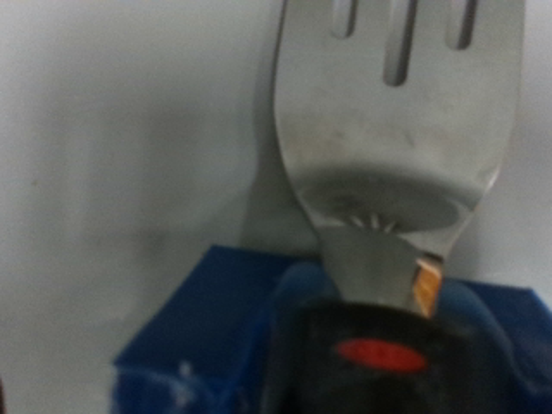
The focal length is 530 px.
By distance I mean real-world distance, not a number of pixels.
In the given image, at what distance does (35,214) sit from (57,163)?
1.0 cm

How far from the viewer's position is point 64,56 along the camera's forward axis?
10.2 centimetres

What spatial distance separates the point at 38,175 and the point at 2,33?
0.097ft

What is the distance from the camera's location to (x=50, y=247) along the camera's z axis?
0.320 feet

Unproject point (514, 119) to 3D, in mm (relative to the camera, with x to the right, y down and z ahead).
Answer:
(39, -15, 90)

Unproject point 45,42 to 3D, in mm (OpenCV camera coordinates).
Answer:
(-46, -32, 102)

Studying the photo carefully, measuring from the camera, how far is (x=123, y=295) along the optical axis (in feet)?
0.313

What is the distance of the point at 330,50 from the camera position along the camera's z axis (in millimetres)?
91

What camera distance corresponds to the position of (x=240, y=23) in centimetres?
10.0

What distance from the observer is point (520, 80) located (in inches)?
3.56

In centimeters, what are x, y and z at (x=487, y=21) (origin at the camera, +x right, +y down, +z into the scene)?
(3.5, -3.2, 9.1)

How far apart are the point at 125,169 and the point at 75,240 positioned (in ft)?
0.052

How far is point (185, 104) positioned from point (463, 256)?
2.25 inches

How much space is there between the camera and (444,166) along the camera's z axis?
88 mm

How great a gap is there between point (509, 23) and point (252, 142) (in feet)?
0.161

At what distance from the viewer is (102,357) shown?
9.5 centimetres

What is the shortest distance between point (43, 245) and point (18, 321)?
0.047 feet

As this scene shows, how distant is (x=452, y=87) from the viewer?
3.54 inches
